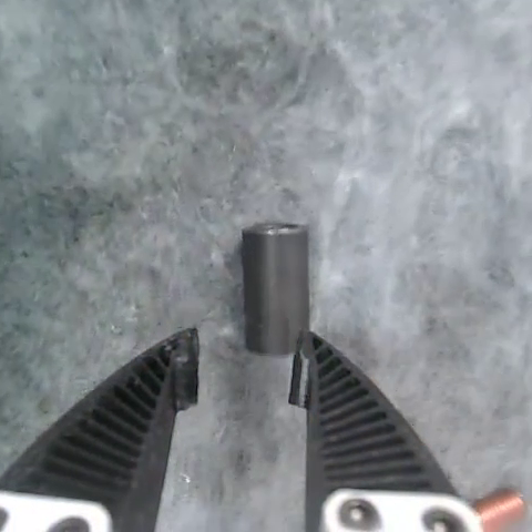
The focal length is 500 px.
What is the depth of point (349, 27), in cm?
14.7
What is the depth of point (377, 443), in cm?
9.0
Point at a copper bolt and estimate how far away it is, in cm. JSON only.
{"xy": [500, 509], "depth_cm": 17.3}
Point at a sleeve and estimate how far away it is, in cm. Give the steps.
Location: (276, 288)
Endpoints: (243, 289), (309, 288)
Size in the image = √((309 - 243)² + (289 - 288)²) = 66 px
Real size ≈ 1.9 cm
Distance from the camera = focal length × real size / size in the image = 500 × 1.9 / 66 = 14.4 cm
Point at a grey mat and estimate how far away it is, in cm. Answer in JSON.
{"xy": [48, 166], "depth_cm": 14.1}
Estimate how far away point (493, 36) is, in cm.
15.4
